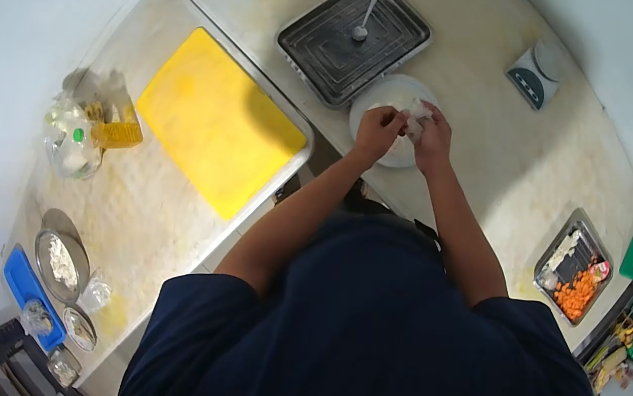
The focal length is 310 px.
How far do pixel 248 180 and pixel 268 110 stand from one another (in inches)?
6.96

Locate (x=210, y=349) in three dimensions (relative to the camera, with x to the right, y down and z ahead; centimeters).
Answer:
(-9.2, 13.2, 23.6)

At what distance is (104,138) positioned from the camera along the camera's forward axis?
24.99 inches

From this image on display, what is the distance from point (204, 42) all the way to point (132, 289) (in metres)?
0.794

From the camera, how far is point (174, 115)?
0.750m

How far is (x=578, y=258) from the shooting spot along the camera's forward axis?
718 mm

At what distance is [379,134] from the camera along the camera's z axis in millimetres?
530

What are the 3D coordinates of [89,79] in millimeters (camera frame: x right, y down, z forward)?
(-744, -367, 761)

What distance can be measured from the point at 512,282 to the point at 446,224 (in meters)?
0.489

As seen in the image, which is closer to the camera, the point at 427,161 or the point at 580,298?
the point at 427,161

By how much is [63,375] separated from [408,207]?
192.0 cm

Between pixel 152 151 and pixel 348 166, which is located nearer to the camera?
pixel 348 166

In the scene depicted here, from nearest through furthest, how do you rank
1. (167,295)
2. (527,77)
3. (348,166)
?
(167,295) < (348,166) < (527,77)

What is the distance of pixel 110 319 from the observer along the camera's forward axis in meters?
0.906

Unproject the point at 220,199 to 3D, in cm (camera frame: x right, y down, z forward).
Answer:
(-24.7, 0.5, 77.9)

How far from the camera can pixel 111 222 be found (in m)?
0.854

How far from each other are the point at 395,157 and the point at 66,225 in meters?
1.127

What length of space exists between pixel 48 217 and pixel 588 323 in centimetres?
203.7

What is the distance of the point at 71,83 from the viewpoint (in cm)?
73.4

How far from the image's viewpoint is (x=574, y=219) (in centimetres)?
69.8

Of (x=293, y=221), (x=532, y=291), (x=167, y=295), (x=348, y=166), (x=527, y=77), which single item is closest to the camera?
(x=167, y=295)

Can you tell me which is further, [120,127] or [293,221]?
[120,127]

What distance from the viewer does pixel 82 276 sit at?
0.831 m
